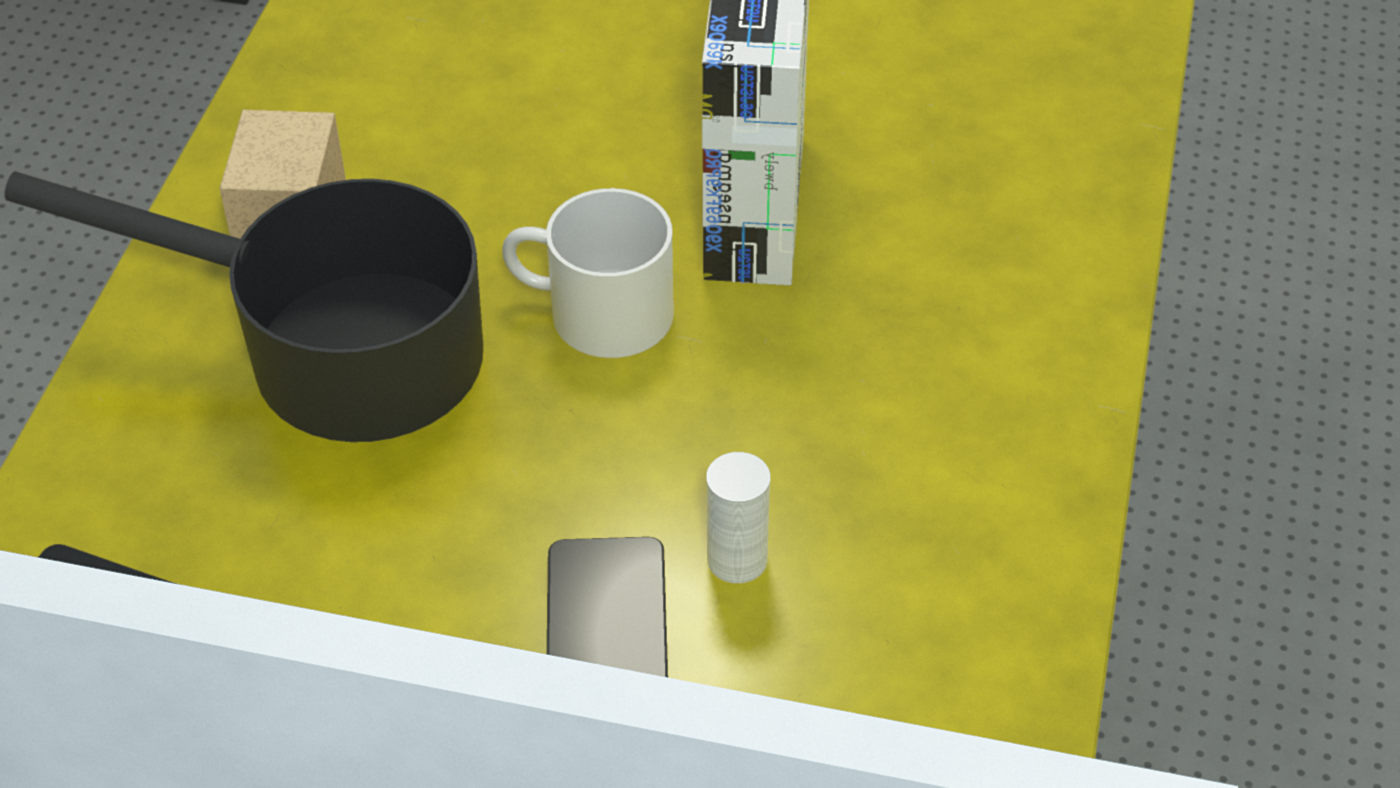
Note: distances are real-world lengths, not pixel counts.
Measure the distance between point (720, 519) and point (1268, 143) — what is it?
1530 mm

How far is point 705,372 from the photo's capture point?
5.192 ft

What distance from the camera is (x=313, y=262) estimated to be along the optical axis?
161.8cm

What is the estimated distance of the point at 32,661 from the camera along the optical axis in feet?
2.440

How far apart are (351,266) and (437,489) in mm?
217

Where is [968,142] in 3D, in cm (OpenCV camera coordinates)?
(21.2, -19.9, 174.5)

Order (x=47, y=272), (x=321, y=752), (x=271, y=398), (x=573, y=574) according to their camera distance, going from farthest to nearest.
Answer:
(x=47, y=272), (x=271, y=398), (x=573, y=574), (x=321, y=752)

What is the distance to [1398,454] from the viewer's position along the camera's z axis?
7.837 feet

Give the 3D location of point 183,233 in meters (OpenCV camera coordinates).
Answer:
(-0.359, -0.112, 1.536)

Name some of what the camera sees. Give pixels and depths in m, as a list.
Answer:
- mug (604,246): 1.628 m
- cylinder (737,517): 1.406 m

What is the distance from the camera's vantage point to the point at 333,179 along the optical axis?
167.1 centimetres

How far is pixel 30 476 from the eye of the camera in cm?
152.1

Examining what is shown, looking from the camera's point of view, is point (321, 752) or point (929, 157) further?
point (929, 157)

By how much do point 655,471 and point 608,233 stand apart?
0.200 metres

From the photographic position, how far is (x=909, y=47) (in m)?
1.823

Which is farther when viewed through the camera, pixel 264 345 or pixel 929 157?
pixel 929 157

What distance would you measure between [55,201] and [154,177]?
1182 mm

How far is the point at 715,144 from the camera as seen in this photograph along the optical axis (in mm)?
1542
